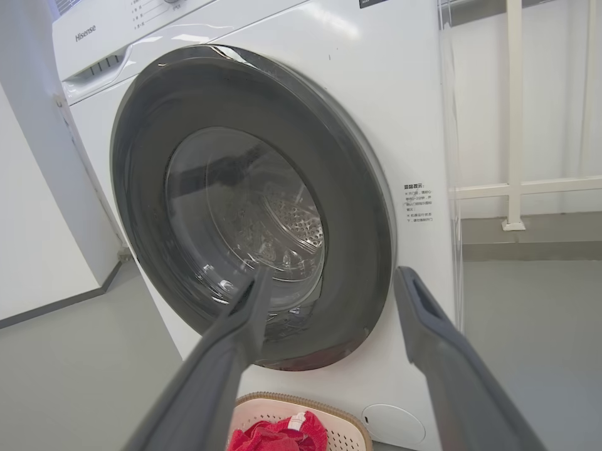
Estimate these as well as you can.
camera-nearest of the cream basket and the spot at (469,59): The cream basket.
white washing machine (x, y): (385,81)
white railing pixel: (579,181)
